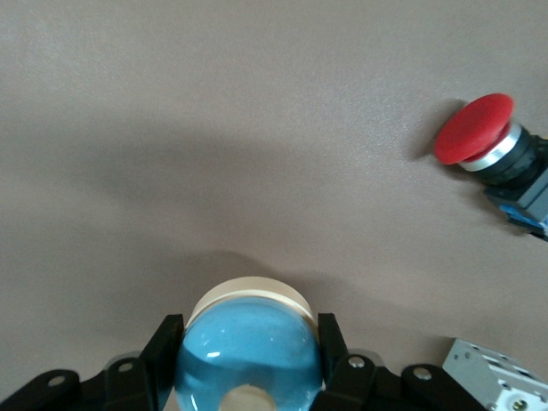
(1) Given pixel (49, 400) and pixel (206, 369), return the one farther from the camera.
Solution: Pixel (206, 369).
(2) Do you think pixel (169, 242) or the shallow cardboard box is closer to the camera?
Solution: I can't tell, because I don't see any shallow cardboard box.
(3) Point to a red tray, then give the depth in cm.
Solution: I don't see the red tray anywhere in the frame.
(4) Find a blue bell and give the pixel.
Solution: (248, 366)
